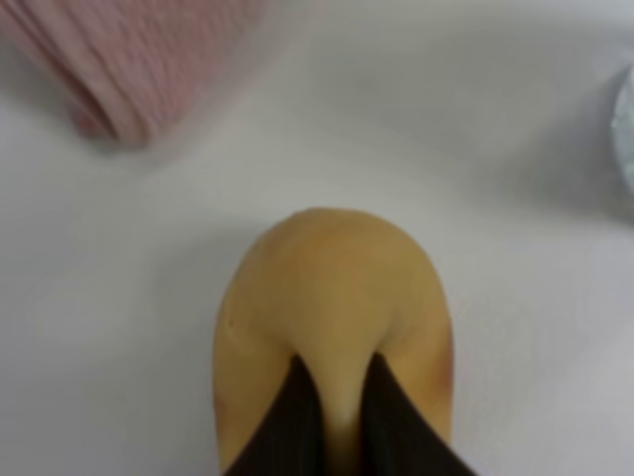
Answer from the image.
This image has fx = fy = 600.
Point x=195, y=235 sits 176 mm from the camera.
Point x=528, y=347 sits 173 mm from the camera.
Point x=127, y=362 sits 171 mm from the camera.
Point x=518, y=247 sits 176 mm from the camera.
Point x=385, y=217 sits 176 mm from the camera.
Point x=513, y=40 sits 184 mm from the camera.
